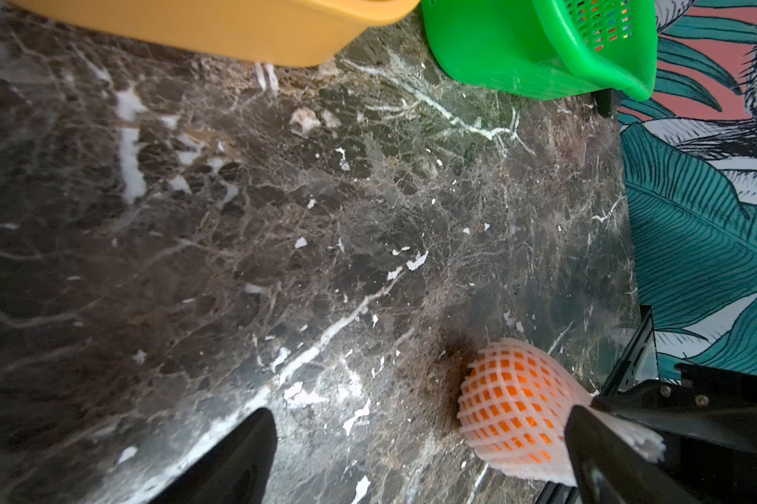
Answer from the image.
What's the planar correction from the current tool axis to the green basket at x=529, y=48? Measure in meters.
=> The in-plane displacement from the gripper axis to the green basket at x=529, y=48 amounts to 0.066 meters right and 0.110 meters up.
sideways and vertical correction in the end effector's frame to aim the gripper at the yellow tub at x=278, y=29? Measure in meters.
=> In gripper coordinates, pointing the fingers straight at the yellow tub at x=278, y=29 calls for a shift of 0.049 meters left and 0.107 meters up.
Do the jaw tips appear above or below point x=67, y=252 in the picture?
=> The jaw tips appear below point x=67, y=252 in the picture.
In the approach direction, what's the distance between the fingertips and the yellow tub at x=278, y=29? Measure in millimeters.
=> 66 millimeters or so.
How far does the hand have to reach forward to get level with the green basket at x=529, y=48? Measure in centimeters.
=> About 14.3 centimeters along the axis.
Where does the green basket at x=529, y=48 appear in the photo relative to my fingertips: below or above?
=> The green basket at x=529, y=48 appears above the fingertips in the photo.
